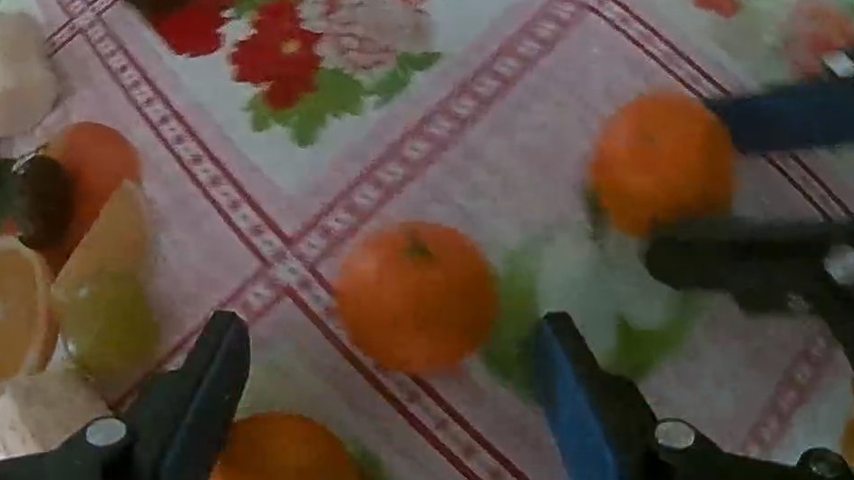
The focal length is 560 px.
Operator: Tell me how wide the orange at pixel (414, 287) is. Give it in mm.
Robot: 32mm.
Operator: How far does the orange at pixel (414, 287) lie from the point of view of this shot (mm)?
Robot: 104mm.
